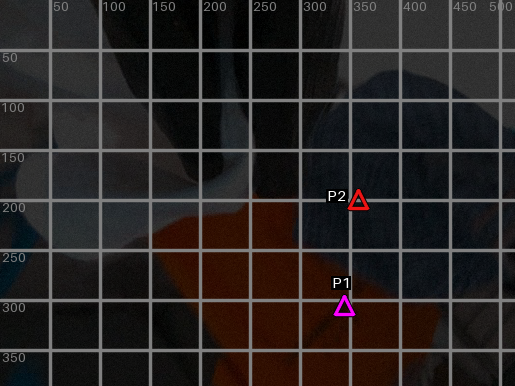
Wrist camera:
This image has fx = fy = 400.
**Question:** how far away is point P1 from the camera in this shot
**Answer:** about 77.0 centimetres

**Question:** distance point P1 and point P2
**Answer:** about 25.7 centimetres

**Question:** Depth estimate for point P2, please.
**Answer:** about 62.9 centimetres

